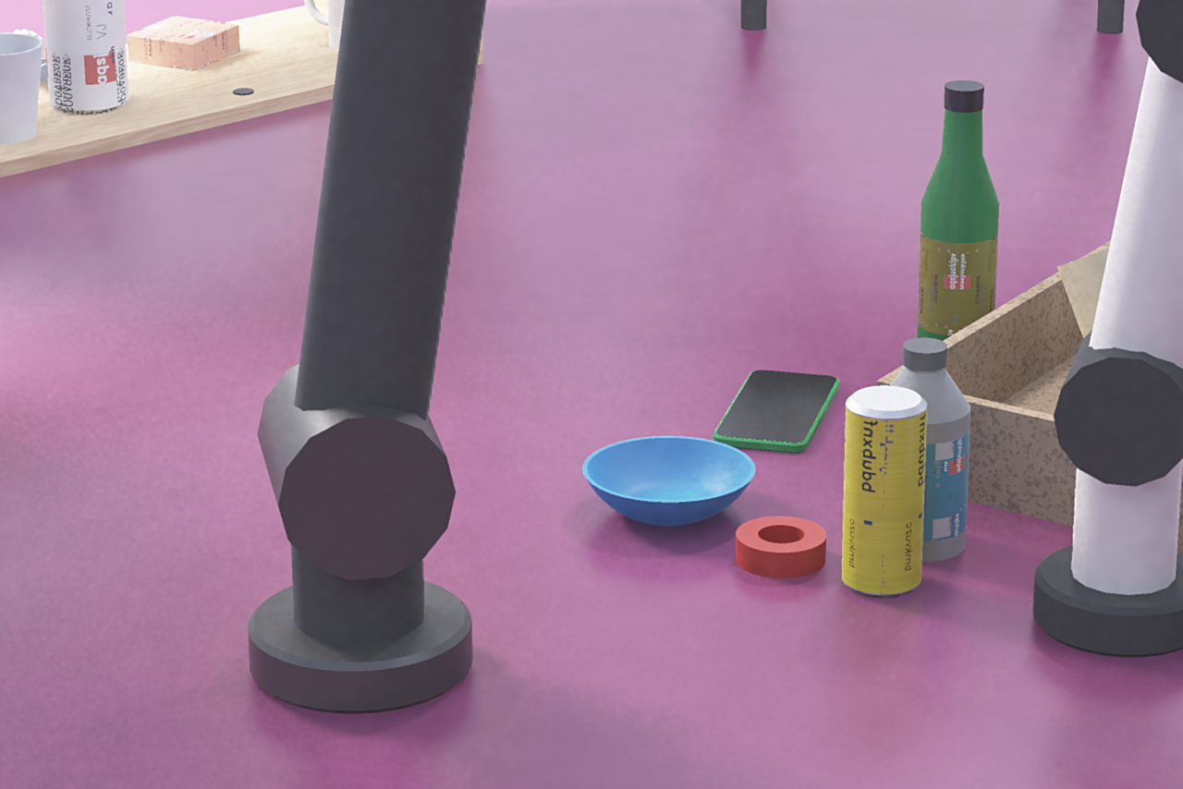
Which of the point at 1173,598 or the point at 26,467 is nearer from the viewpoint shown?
the point at 1173,598

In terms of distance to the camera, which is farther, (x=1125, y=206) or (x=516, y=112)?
(x=516, y=112)

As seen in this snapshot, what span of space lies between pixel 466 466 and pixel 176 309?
16.74 inches

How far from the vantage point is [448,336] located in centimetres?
268.7

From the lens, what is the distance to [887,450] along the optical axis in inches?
85.44

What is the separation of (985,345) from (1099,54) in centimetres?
105.2

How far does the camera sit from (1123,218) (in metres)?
2.061

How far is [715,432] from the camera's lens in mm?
2468

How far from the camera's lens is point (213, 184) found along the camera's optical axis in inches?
120.86

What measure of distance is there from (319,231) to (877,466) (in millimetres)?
414

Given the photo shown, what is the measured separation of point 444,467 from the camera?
6.626ft

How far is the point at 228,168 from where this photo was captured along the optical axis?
311.5 centimetres

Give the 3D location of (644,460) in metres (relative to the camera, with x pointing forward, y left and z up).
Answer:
(2.390, -0.038, -0.047)

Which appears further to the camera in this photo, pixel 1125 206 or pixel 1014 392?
pixel 1014 392

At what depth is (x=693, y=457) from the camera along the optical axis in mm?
2390

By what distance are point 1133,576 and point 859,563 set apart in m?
0.185

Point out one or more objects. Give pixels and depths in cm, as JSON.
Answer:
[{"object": "bottle", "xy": [957, 223], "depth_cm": 253.4}]

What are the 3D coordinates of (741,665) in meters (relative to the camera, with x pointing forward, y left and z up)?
(2.119, -0.095, -0.172)
